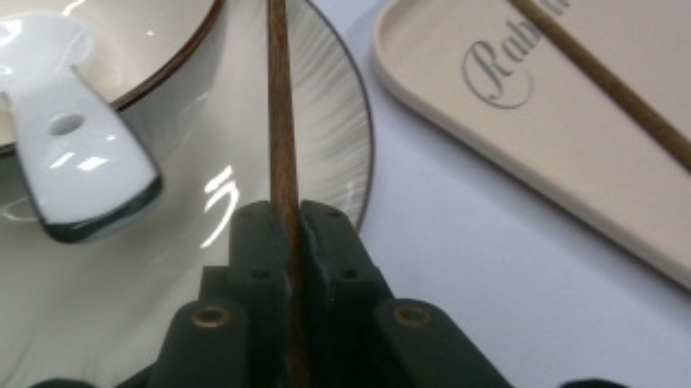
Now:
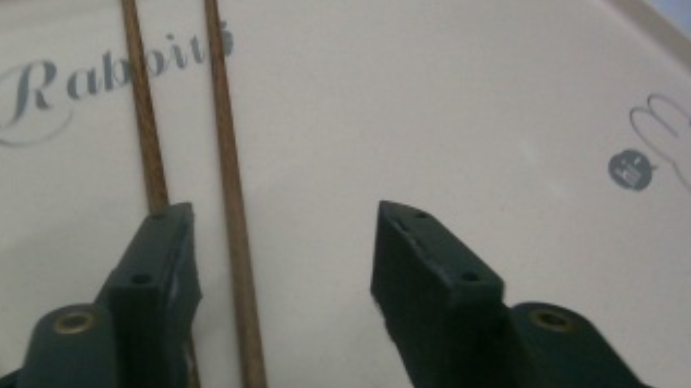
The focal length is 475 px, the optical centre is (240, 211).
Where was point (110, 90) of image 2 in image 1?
[534, 47]
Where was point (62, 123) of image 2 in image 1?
[528, 82]
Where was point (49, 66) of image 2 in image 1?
[483, 44]
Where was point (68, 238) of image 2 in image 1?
[602, 157]
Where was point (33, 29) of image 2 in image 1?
[451, 19]
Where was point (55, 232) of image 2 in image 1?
[591, 156]
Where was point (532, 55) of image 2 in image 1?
out of view
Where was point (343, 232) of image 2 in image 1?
out of view
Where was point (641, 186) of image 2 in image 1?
out of view
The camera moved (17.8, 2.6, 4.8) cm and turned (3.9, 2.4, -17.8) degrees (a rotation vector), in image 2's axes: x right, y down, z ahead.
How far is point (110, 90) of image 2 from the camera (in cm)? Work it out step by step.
Match in image 1: (534, 47)
Lens distortion: small
Without the rotation = (534, 47) rotated by (-3.9, -2.4, 17.8) degrees = (533, 176)
Disparity in x = 533 - 110 = 423 px
Pixels from centre = 533 - 240 = 293 px
Depth = (focal length * move right - pixels from centre * move ahead) / disparity = (475 * 17.8 - 293 * 4.8) / 423 = (8455 - 1406.4) / 423 = 7048.6 / 423 = 16.7 cm
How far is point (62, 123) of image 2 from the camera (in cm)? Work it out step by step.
Match in image 1: (528, 82)
Lens distortion: small
Without the rotation = (528, 82) rotated by (-3.9, -2.4, 17.8) degrees = (519, 206)
Disparity in x = 519 - 62 = 457 px
Pixels from centre = 519 - 240 = 279 px
Depth = (focal length * move right - pixels from centre * move ahead) / disparity = (475 * 17.8 - 279 * 4.8) / 457 = (8455 - 1339.2) / 457 = 7115.8 / 457 = 15.6 cm
